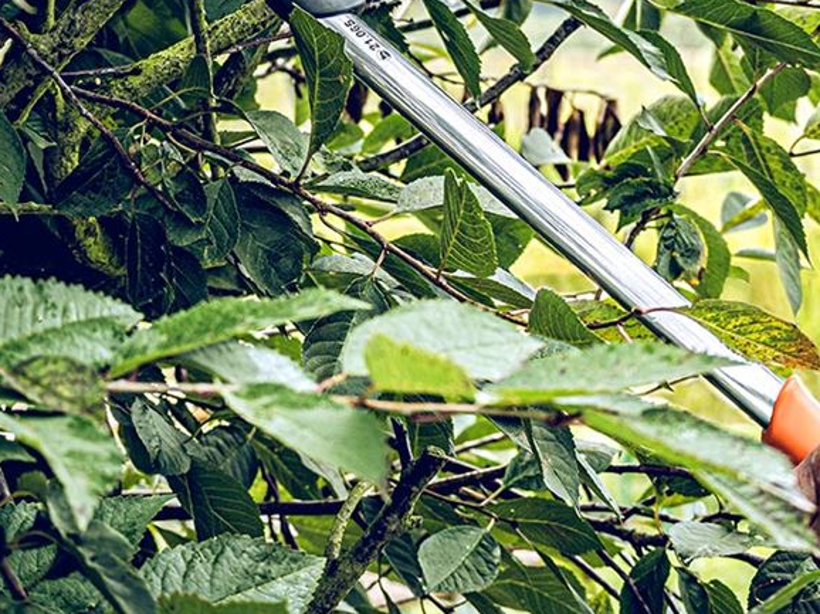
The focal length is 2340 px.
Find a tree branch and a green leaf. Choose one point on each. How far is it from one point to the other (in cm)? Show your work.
Tree branch: pixel (359, 555), depth ~ 118.6 cm
Green leaf: pixel (226, 325), depth ~ 84.8 cm
Offset across the image ~ 15.6 cm
Depth offset = 118.6 - 84.8 = 33.8 cm
Total distance = sqrt(offset across the image**2 + depth offset**2) = sqrt(15.6**2 + 33.8**2) = 37.2 cm
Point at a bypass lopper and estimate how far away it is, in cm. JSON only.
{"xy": [468, 139], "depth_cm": 119.7}
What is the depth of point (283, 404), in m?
0.849
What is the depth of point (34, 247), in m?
1.201
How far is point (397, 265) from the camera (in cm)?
120.5
